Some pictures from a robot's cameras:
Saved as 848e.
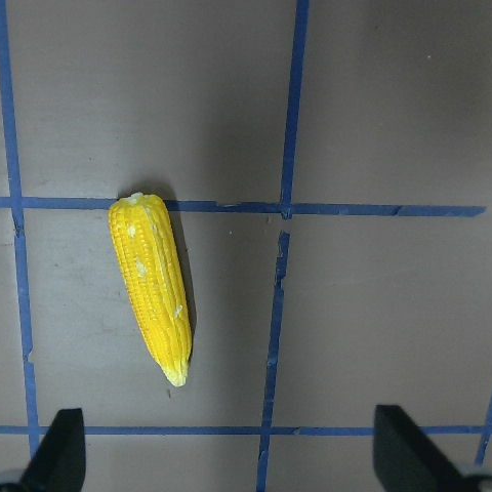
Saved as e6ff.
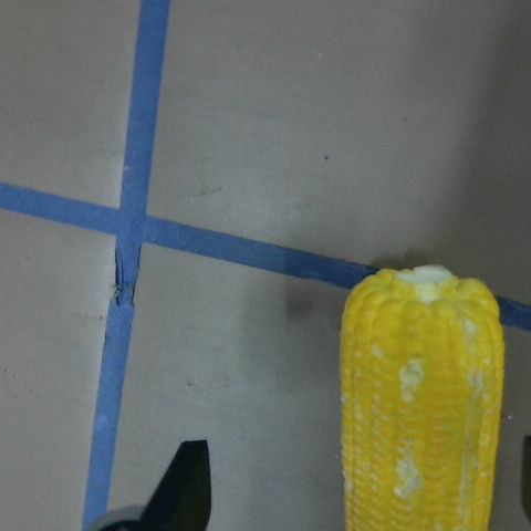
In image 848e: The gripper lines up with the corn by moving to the left.
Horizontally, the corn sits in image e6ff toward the right.
